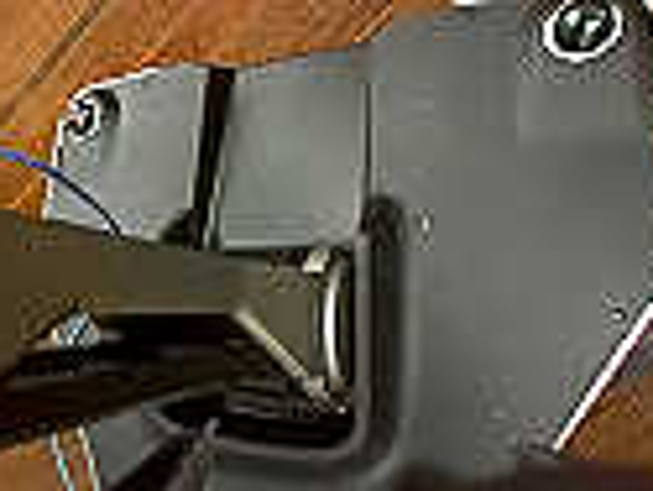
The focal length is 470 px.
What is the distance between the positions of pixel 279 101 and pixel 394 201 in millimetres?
204

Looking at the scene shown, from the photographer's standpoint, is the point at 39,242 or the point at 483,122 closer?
the point at 39,242

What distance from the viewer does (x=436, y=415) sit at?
14.67 inches

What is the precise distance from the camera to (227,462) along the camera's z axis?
16.17 inches

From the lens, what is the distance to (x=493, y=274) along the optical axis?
15.14 inches

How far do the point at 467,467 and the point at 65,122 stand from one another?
561 mm

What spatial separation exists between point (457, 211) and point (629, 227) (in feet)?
0.40

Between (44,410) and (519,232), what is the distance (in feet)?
1.14

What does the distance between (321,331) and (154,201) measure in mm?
279

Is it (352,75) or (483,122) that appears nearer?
(483,122)

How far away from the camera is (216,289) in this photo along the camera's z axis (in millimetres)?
241

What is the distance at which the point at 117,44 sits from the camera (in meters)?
0.89

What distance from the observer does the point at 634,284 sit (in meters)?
0.36

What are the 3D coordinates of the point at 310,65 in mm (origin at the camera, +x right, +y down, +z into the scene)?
(-19, -205, 537)

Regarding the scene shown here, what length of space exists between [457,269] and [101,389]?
289 millimetres

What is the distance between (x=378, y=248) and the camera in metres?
0.41

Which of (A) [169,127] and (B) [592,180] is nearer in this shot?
(B) [592,180]

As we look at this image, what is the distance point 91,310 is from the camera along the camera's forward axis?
16.6 centimetres

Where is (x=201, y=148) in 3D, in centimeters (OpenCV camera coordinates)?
(-13.8, -10.6, 50.9)

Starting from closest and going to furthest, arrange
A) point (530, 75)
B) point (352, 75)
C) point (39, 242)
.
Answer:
point (39, 242) → point (530, 75) → point (352, 75)

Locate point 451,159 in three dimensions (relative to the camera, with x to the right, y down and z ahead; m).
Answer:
(0.106, -0.074, 0.414)

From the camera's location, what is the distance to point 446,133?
0.42 metres

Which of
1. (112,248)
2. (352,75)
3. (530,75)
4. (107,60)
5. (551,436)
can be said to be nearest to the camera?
(112,248)
